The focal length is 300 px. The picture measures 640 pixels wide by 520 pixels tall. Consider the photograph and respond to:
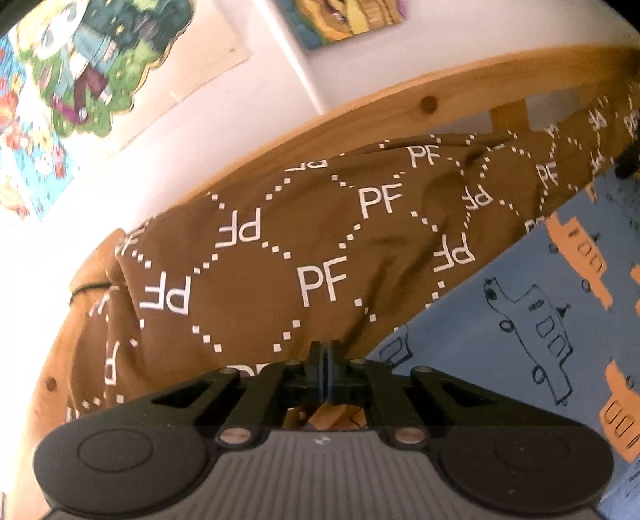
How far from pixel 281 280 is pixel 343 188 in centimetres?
8.3

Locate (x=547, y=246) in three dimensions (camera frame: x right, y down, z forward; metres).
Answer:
(0.173, -0.024, 0.181)

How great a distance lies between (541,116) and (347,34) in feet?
0.821

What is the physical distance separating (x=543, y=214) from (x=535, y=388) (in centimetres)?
16.3

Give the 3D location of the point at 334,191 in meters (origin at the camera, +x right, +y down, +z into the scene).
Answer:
(0.008, -0.063, 0.209)

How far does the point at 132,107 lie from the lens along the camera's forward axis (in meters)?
0.247

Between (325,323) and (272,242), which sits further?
(272,242)

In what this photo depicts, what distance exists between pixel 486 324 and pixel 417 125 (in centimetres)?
20.0

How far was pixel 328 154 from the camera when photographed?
0.844ft

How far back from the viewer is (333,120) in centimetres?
24.4

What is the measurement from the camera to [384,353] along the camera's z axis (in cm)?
15.6

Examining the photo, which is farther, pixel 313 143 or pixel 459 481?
pixel 313 143

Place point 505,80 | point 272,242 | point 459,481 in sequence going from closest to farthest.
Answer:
point 459,481
point 272,242
point 505,80

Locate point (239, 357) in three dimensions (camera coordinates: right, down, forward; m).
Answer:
(-0.048, 0.046, 0.160)

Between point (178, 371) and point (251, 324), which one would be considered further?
point (251, 324)

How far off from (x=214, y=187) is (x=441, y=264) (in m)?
0.208

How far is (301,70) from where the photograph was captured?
0.850 ft

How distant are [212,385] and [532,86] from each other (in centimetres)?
39.9

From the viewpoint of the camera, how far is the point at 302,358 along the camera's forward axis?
0.164m

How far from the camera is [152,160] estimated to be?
0.294 metres

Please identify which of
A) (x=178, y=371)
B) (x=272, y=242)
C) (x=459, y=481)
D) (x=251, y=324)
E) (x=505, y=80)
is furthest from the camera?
(x=505, y=80)

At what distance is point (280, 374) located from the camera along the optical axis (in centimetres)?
9.3

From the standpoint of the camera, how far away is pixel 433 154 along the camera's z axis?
0.227m
